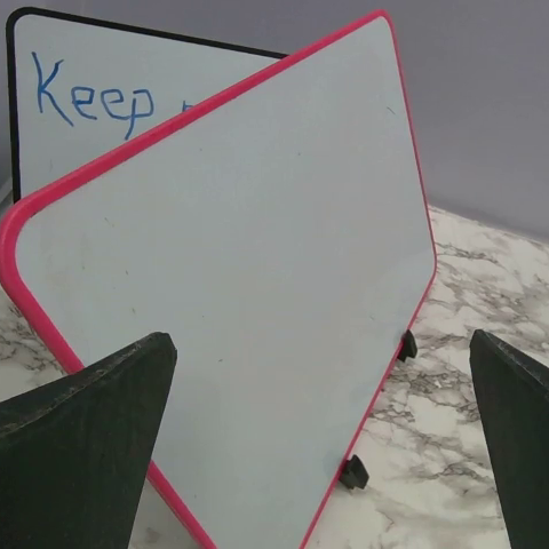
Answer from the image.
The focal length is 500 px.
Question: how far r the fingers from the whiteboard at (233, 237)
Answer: Roughly 5.9 inches.

